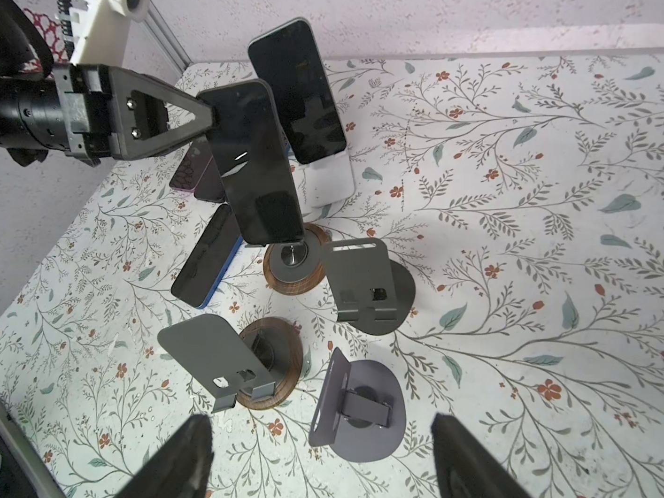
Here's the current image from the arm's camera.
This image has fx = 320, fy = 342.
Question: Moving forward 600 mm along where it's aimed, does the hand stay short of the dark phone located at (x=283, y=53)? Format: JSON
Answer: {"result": false}

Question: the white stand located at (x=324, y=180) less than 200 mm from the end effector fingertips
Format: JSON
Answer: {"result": false}

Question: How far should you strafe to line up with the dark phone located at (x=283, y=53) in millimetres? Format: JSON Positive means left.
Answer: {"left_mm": 36}

